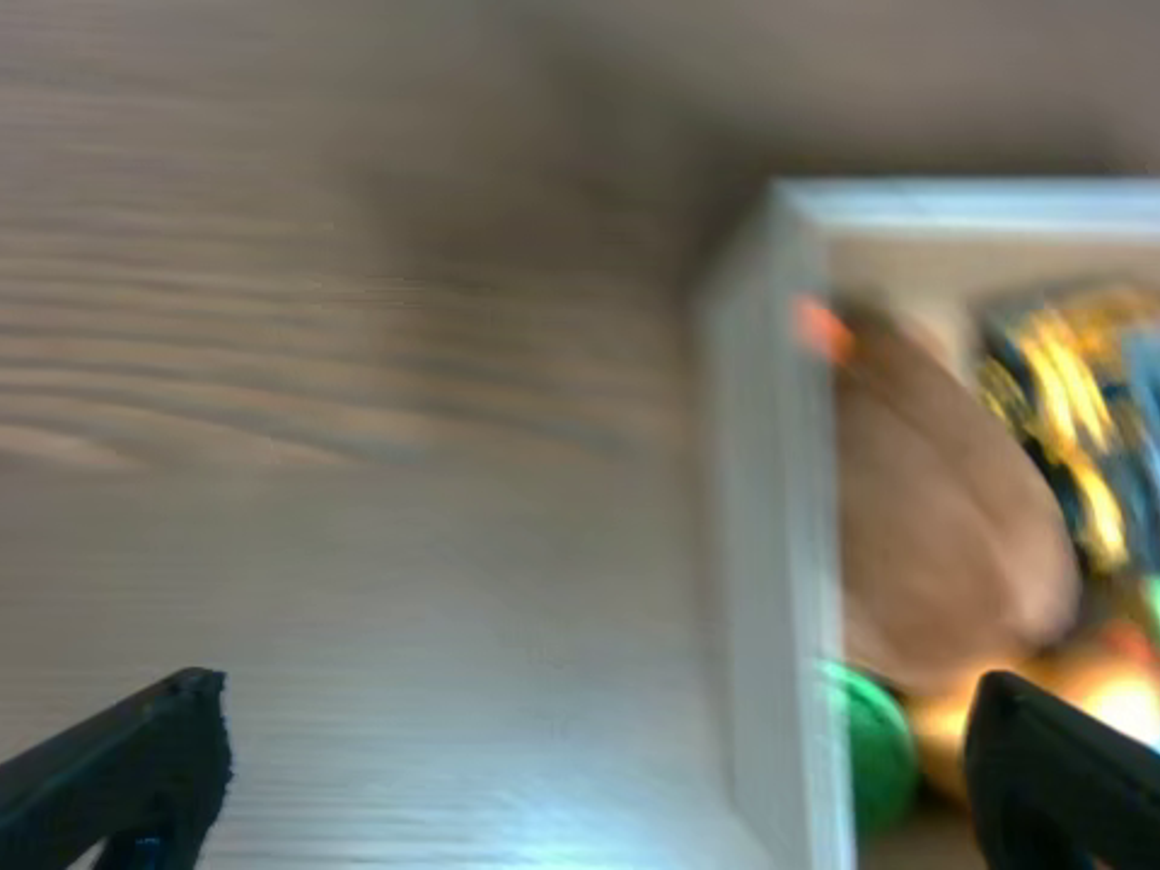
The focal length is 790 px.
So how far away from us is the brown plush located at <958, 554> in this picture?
21 centimetres

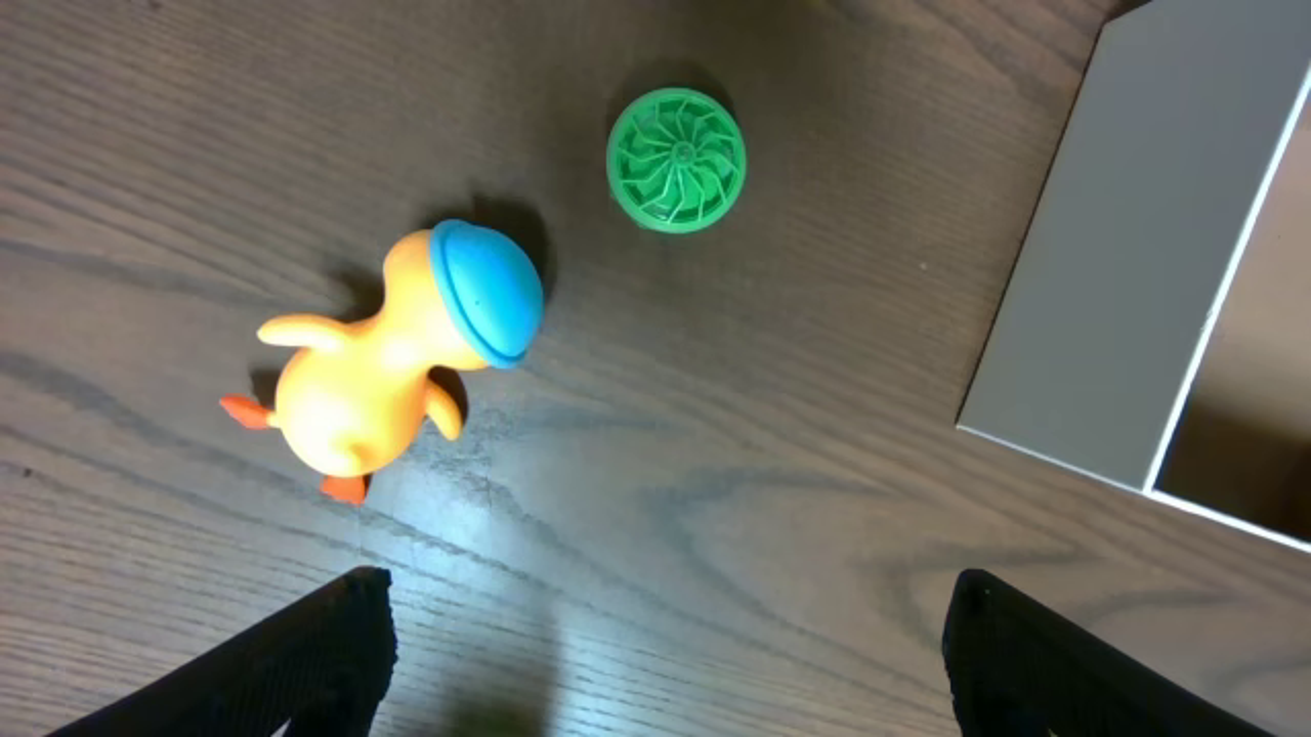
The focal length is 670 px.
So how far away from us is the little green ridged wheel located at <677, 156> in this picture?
24 centimetres

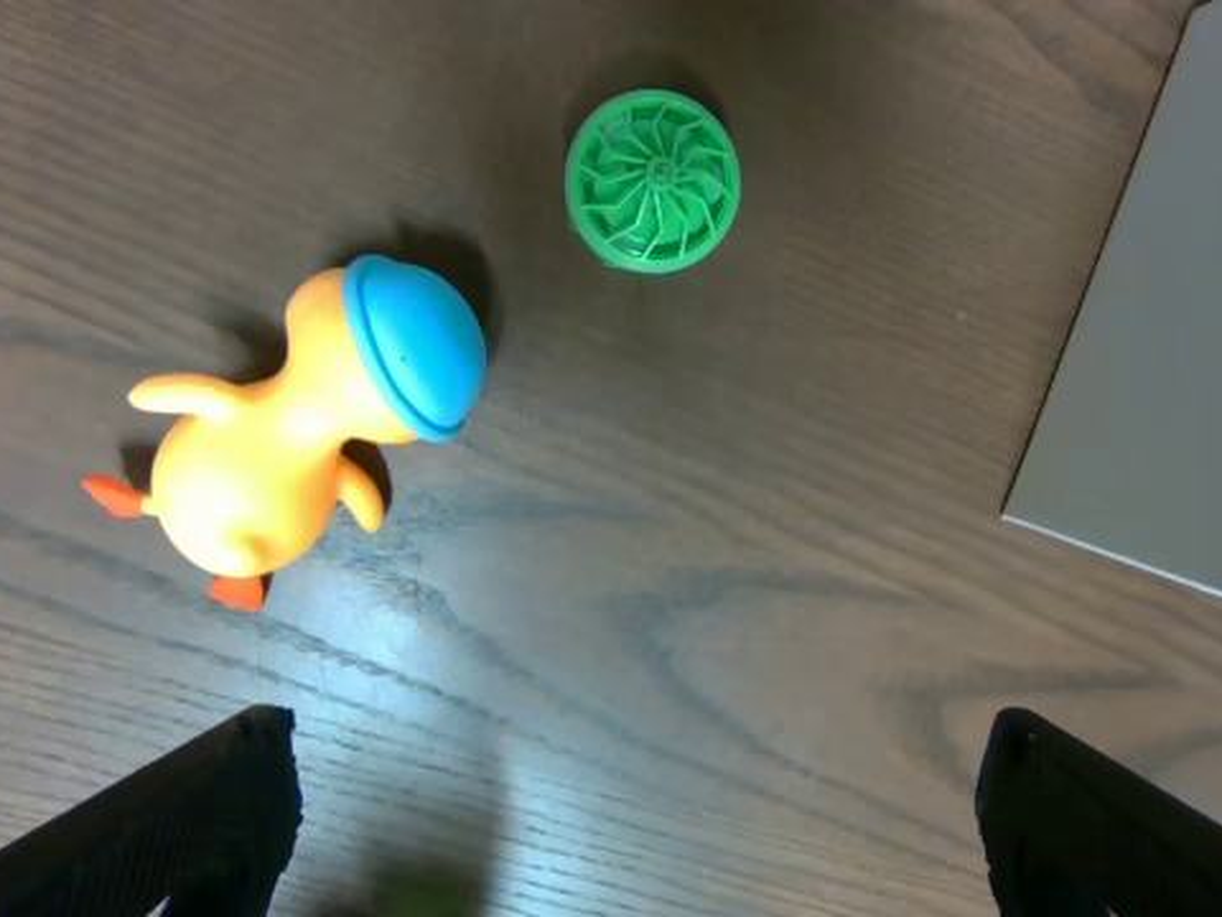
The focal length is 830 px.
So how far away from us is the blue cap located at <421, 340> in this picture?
21 centimetres

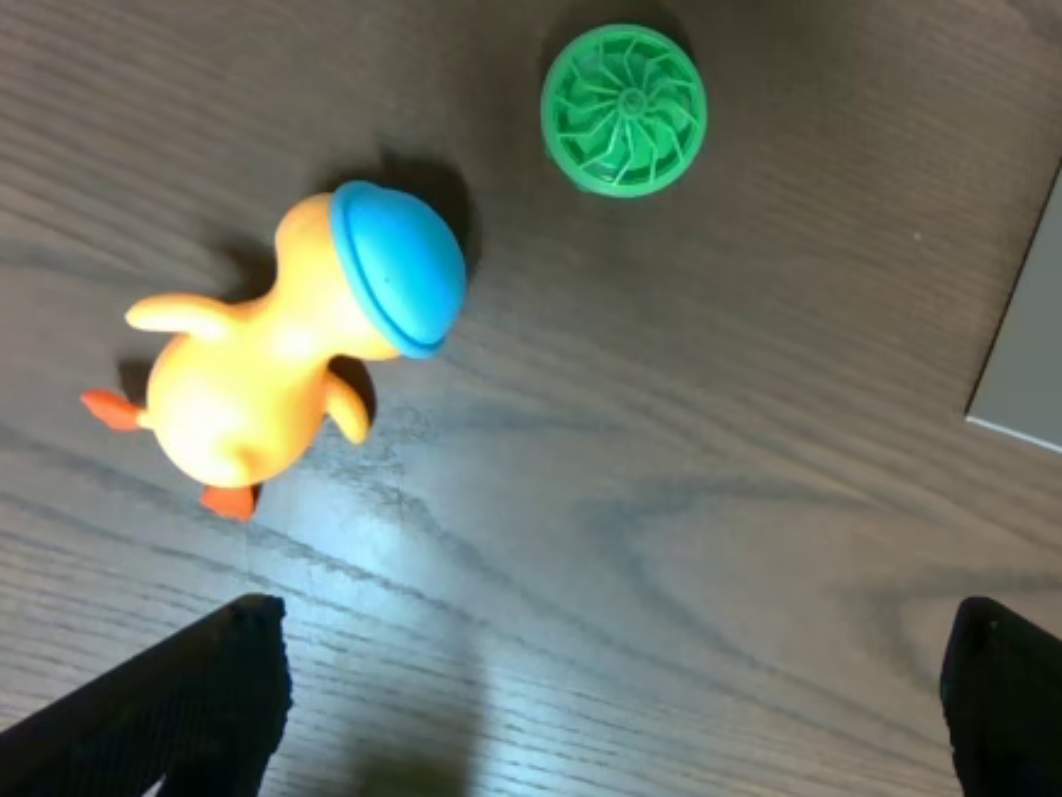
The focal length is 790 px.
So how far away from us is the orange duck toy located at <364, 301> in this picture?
21 centimetres

